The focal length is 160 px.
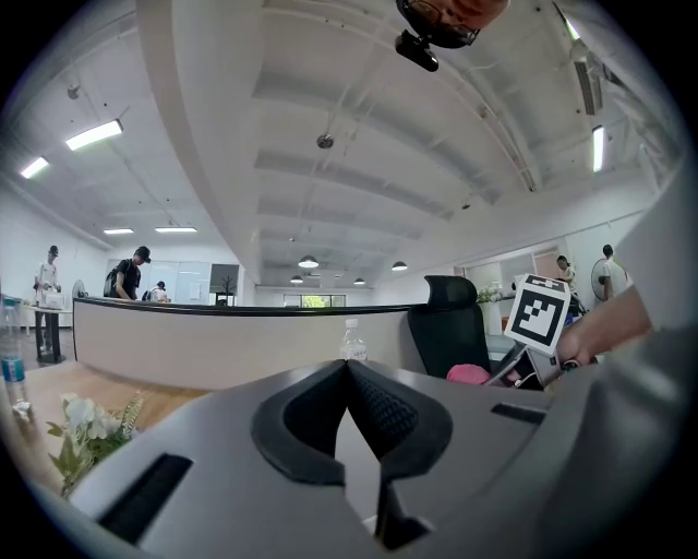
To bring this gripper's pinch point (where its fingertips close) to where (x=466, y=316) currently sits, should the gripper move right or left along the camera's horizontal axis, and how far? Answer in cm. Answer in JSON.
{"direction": "right", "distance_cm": 62.2}

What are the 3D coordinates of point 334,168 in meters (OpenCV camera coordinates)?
(-0.210, -2.167, 2.833)

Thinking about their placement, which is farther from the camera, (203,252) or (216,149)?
(203,252)

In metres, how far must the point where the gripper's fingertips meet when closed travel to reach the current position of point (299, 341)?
0.45

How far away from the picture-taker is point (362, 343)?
0.40m

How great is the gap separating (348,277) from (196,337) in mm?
6360

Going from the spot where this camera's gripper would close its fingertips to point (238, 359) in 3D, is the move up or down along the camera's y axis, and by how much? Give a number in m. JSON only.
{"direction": "down", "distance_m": 0.188}

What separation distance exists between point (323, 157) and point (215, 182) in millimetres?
1967

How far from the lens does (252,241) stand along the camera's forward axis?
162.99 inches

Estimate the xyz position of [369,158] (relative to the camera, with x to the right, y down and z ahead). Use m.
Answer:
(0.437, -2.209, 2.581)

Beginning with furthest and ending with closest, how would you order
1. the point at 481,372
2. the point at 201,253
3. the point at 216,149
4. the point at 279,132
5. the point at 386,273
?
the point at 386,273
the point at 201,253
the point at 279,132
the point at 216,149
the point at 481,372

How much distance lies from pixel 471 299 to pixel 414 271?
510.8cm

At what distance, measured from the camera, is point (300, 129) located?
76.20 inches

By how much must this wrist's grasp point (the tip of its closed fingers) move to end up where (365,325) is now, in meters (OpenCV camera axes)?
(0.071, 0.120, 0.498)

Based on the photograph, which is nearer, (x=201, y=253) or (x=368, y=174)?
(x=368, y=174)

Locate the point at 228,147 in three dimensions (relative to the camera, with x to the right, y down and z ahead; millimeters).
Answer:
(-1315, -1496, 1321)

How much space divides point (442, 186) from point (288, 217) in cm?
386.3

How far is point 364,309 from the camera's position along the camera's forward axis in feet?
2.07

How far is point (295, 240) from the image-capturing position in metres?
5.15

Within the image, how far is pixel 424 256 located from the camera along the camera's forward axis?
5.23 m

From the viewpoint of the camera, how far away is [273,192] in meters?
3.27

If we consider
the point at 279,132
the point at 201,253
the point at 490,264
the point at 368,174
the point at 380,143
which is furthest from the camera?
the point at 490,264

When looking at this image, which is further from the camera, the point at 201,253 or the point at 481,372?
the point at 201,253

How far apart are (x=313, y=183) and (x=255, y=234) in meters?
2.33

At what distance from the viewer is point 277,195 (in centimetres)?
339.8

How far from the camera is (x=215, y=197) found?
1407mm

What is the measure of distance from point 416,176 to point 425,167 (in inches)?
11.88
